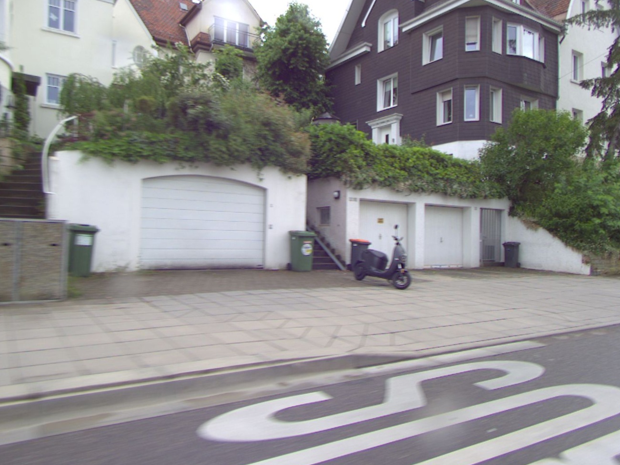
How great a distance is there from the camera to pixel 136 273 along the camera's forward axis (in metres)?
10.1

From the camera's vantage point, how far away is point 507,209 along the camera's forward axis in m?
19.0

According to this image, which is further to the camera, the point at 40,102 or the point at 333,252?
the point at 40,102

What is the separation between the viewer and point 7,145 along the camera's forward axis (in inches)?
419

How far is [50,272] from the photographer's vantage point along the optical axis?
22.8 feet

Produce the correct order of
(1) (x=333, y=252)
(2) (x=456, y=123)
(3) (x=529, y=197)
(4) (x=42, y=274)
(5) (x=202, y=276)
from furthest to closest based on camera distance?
(2) (x=456, y=123) > (3) (x=529, y=197) > (1) (x=333, y=252) > (5) (x=202, y=276) > (4) (x=42, y=274)

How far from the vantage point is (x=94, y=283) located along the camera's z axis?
27.3 feet

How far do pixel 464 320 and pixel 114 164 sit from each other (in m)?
7.94

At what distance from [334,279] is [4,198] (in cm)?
752

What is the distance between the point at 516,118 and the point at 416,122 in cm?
654

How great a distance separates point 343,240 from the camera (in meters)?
14.4

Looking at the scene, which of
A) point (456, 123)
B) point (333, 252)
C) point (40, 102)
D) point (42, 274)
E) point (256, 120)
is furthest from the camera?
point (456, 123)

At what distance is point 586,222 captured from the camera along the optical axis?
16620 millimetres

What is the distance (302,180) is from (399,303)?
5946 mm

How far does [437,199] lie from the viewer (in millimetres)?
16749

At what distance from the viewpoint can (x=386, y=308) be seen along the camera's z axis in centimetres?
792

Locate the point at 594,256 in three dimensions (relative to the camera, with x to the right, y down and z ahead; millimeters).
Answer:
(9491, 765, 16869)

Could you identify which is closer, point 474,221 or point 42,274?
point 42,274

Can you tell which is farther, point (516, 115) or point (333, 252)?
point (516, 115)

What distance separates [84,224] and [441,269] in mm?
10389

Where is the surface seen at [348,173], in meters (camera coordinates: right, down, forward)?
(1.12, -1.72, 14.17)

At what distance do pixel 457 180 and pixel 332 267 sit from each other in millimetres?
6438

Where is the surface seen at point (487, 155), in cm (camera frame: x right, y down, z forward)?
(708, -298, 1969)
